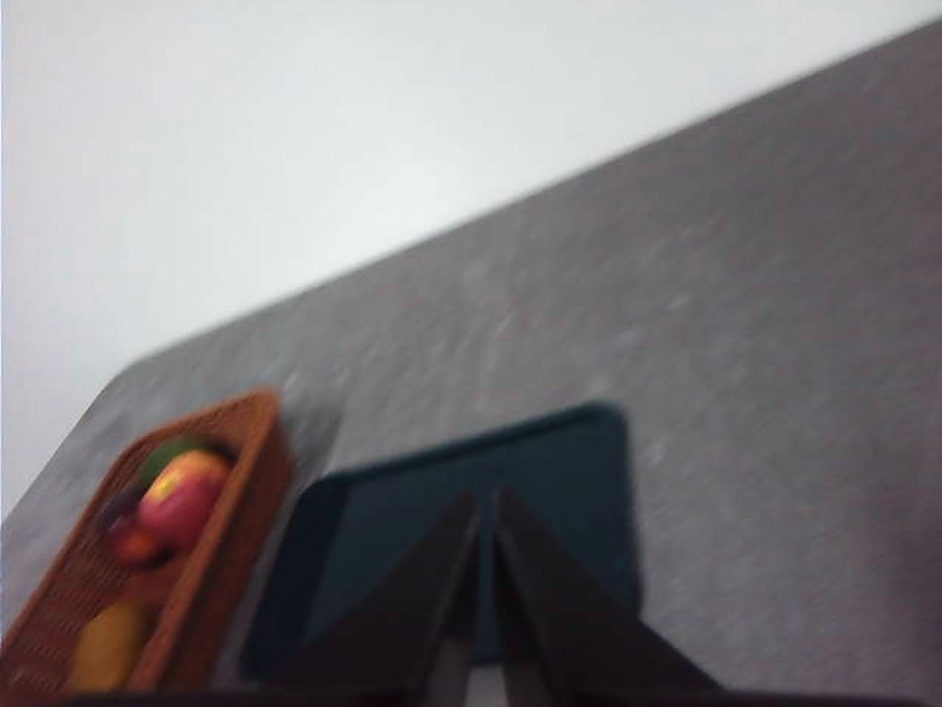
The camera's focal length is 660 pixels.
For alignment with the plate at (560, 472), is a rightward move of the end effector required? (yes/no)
Yes
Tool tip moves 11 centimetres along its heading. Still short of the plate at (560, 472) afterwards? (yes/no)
Yes
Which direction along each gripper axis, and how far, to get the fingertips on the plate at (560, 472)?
Right by 4.8 centimetres, down by 14.9 centimetres and forward by 25.5 centimetres
